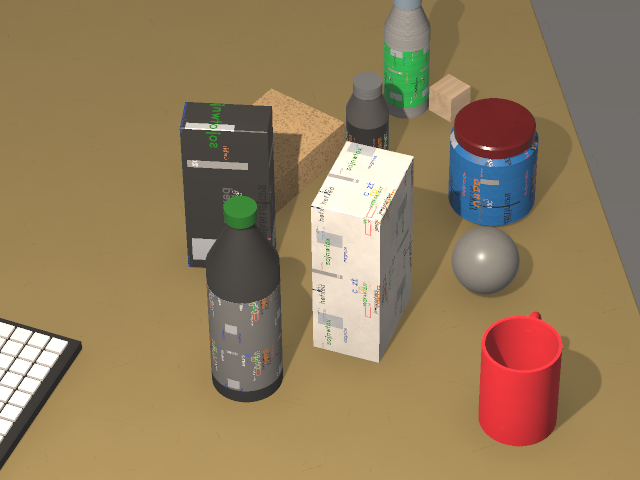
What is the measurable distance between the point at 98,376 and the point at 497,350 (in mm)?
383

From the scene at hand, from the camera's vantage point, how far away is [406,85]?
2.609 meters

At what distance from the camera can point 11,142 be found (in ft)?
8.589

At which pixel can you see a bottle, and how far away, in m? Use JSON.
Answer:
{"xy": [368, 112], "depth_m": 2.513}

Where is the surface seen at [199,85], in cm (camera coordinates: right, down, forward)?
(-13.1, -16.8, 268.5)

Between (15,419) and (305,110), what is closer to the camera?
(15,419)

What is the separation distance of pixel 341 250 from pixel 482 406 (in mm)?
194

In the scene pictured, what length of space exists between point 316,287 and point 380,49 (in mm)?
476

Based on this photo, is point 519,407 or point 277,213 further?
point 277,213

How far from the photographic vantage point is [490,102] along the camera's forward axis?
8.180 feet

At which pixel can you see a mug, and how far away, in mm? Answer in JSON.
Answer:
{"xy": [519, 380], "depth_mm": 2230}

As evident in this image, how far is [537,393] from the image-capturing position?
2245 millimetres

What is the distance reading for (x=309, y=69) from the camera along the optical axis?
8.871 ft

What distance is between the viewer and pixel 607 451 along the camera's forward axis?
228.3cm

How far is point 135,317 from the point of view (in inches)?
95.29

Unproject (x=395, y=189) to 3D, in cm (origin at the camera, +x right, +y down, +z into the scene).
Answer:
(7.0, -4.7, 227.8)

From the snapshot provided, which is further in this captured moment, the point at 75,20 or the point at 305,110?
the point at 75,20

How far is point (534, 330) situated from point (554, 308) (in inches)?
5.76

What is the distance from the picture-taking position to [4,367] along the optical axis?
92.42 inches
